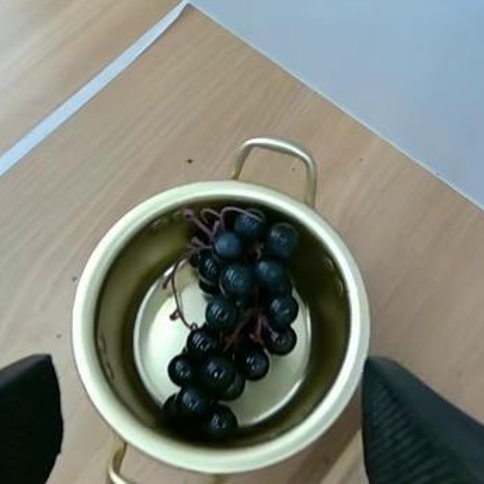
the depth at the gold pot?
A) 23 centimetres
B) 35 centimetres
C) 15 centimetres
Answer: B) 35 centimetres
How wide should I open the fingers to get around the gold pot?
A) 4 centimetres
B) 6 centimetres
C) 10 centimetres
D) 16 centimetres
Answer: D) 16 centimetres
